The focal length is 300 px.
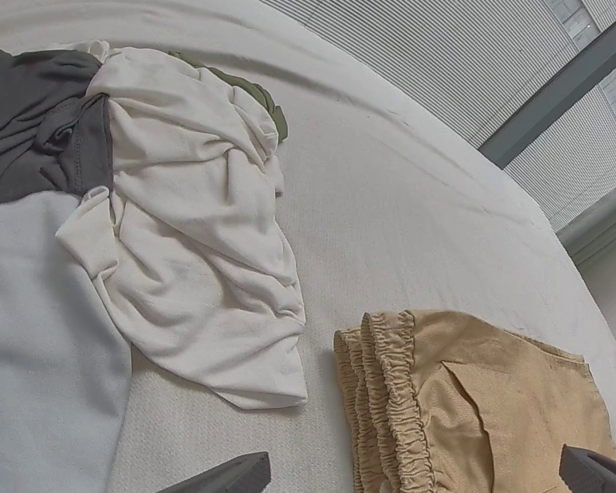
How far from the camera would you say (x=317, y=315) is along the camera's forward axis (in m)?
0.22

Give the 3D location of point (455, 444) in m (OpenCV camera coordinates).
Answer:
(0.087, 0.125, 0.149)

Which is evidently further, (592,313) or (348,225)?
(592,313)

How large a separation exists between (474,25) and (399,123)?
0.78 metres

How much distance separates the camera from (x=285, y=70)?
468 mm

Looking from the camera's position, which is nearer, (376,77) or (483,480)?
(483,480)

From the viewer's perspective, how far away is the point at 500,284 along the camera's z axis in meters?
0.39

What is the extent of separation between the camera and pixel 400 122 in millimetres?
643

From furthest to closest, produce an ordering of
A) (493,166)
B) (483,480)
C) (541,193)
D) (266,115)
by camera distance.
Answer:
(541,193)
(493,166)
(266,115)
(483,480)

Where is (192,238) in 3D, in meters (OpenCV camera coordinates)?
(-0.067, -0.006, 0.182)

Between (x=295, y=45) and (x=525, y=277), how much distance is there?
2.240 feet

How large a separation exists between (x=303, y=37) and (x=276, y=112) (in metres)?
0.59

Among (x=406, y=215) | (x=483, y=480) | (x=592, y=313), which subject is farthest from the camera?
(x=592, y=313)

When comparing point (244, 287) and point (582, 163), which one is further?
point (582, 163)

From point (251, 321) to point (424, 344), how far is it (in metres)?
0.11

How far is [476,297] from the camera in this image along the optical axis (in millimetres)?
335

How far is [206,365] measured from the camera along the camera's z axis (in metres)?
0.16

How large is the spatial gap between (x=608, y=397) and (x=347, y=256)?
1.994 ft

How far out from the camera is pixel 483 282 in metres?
0.37

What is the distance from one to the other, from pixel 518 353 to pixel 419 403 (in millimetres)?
208

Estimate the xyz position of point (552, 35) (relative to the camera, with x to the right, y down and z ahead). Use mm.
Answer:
(907, -953, 885)

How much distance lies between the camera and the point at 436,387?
17.6 centimetres

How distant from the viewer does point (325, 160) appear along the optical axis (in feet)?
1.21
